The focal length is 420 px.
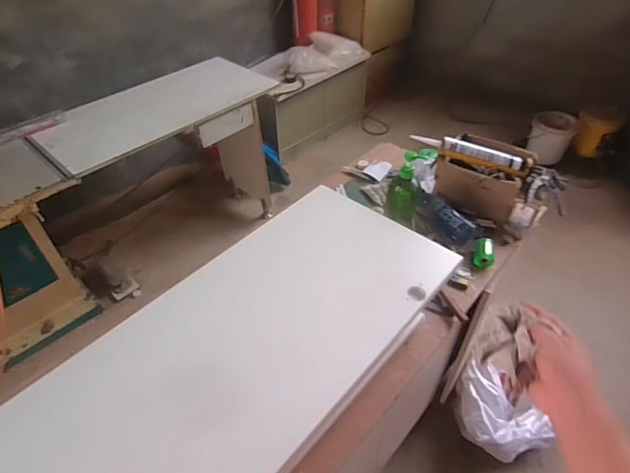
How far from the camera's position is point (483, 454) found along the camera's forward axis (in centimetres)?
145.2

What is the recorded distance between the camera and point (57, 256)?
1.956 meters

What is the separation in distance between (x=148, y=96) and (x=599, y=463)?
1.935 metres

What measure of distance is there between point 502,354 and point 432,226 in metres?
0.685

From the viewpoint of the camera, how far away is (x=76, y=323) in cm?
210.8

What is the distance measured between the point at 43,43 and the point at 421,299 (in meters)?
2.115

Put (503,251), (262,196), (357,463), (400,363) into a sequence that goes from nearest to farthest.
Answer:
1. (400,363)
2. (503,251)
3. (357,463)
4. (262,196)

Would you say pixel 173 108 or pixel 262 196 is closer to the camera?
pixel 173 108

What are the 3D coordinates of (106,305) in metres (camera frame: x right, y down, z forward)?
(-1.077, 0.359, 2.157)

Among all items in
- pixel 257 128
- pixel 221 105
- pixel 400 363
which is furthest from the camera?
pixel 257 128

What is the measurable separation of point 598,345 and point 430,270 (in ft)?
5.788

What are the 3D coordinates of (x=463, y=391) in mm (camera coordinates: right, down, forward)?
(558, 582, 1569)

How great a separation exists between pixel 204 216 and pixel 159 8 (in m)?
1.228

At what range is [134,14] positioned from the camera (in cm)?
226.5

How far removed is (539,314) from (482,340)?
3.42 inches

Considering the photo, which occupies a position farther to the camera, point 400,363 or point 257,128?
point 257,128

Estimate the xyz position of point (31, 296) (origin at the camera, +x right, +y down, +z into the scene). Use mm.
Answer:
(-1308, 277, 1923)

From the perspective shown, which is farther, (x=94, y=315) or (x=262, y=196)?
(x=262, y=196)

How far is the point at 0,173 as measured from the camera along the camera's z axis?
1703 mm

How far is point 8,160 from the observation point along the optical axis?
170.9 cm

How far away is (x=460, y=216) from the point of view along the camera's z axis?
1.180 metres

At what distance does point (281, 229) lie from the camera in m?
0.964

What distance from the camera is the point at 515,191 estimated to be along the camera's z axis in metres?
1.123
